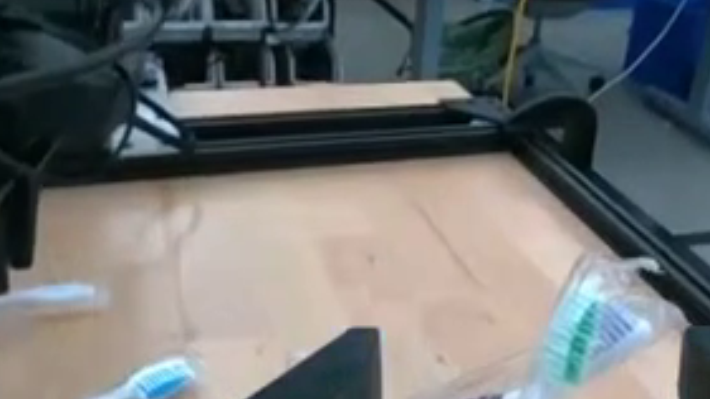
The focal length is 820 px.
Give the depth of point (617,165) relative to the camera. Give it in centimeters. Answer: Roughly 271.6cm
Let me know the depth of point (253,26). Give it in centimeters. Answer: Roughly 217.2cm
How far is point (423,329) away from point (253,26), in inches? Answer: Roughly 70.6in
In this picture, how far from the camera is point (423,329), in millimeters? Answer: Roughly 482mm
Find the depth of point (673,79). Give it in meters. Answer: Roughly 3.148m
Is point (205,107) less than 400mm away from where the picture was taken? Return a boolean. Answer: False
